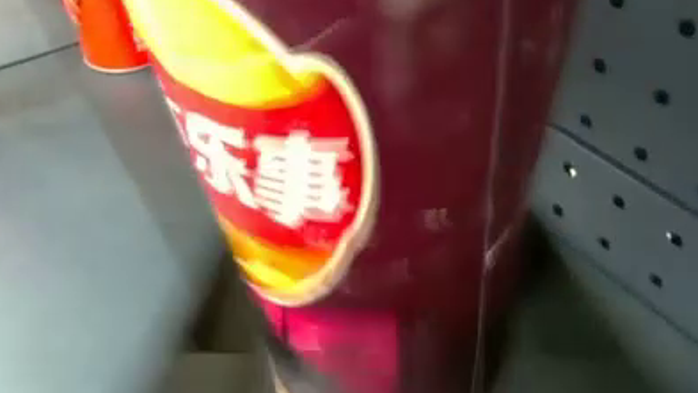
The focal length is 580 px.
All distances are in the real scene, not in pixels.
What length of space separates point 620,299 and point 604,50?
0.338 feet

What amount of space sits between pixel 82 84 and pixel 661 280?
353mm

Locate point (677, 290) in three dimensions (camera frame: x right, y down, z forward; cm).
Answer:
(12.6, 3.6, 22.9)

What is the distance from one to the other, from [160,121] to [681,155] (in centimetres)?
27.1

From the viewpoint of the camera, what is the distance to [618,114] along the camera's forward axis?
8.92 inches

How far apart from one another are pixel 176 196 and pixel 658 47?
0.732 feet

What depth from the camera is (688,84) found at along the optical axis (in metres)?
0.201

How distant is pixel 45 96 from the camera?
37.5 centimetres

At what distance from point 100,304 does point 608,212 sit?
21.9cm

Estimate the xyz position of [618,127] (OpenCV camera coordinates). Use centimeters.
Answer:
(10.4, -2.6, 22.8)

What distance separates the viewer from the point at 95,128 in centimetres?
34.6

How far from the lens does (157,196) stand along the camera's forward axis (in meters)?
0.300

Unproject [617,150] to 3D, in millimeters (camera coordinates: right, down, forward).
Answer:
(105, -18, 232)

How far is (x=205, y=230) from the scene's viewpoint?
11.11 inches

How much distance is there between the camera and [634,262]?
9.56 inches

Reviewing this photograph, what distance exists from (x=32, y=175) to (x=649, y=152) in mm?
300

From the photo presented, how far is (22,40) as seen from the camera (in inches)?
17.44

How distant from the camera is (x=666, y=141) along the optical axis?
21.4 cm
